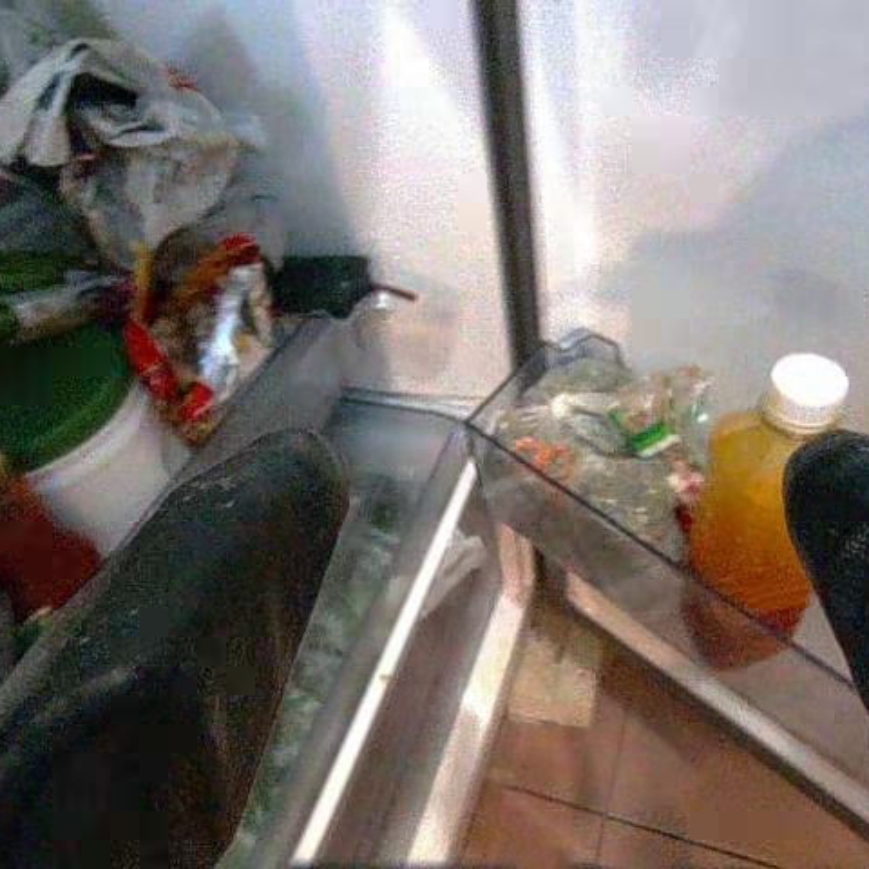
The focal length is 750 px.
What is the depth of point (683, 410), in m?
0.429
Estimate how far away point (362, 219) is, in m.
0.482
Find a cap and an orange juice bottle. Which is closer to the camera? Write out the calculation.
Cap: at (802, 399), depth ≈ 26.3 cm
Orange juice bottle: at (743, 556), depth ≈ 31.4 cm
Comparison: 26.3 < 31.4
Answer: cap
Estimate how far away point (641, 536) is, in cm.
39.1
